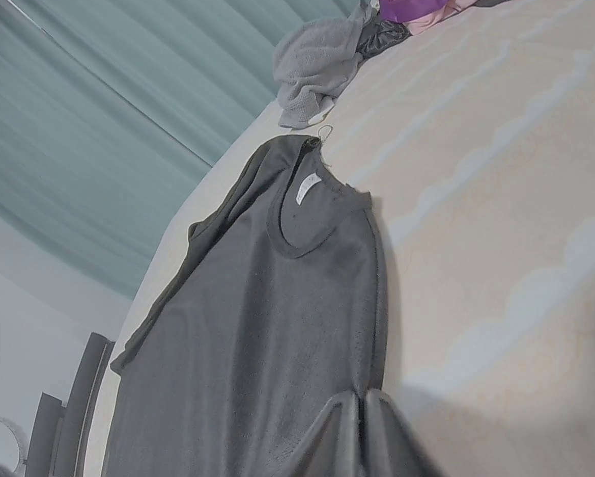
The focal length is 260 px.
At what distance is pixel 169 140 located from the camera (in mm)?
1589

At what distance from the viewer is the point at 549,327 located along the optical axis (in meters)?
0.06

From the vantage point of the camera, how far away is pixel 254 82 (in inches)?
55.88

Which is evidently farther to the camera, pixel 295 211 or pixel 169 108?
pixel 169 108

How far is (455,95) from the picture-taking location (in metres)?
0.17

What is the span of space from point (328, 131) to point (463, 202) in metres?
0.23

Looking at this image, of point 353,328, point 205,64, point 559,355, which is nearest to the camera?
point 559,355

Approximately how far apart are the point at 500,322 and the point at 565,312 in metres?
0.02

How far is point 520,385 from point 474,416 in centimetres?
1.8

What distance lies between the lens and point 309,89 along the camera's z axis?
35.6 cm

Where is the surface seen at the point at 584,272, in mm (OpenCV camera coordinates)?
(94, 10, 54)

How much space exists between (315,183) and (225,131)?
1.56m

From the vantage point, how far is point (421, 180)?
0.14m

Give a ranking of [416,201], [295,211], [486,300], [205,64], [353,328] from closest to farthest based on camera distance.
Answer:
[486,300] < [353,328] < [416,201] < [295,211] < [205,64]

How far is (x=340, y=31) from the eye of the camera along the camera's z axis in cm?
39.1

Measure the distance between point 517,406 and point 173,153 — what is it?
1912 mm

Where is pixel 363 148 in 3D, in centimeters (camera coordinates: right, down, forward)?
(5.6, -8.0, 22.1)

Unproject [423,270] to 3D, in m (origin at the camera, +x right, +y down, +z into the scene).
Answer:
(0.057, 0.014, 0.110)

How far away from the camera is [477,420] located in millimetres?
59

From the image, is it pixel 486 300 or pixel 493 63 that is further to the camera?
pixel 493 63

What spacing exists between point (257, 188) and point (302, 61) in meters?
0.23

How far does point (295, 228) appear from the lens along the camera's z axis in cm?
21.2
